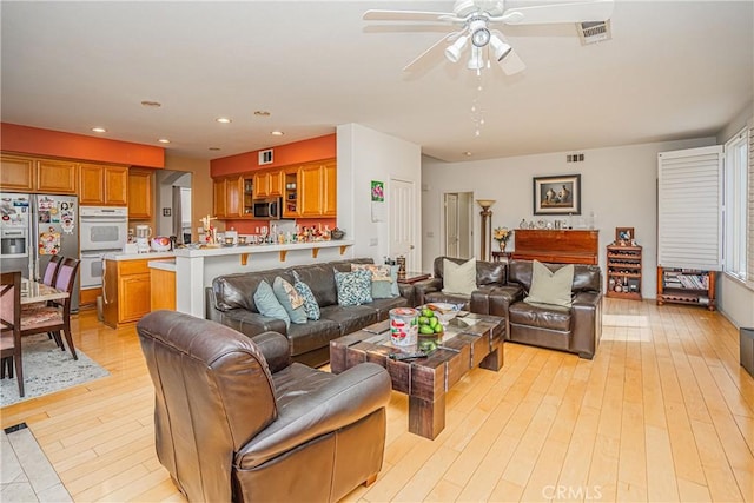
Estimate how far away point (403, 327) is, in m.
2.699
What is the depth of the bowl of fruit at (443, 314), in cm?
356.2
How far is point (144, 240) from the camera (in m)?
5.359
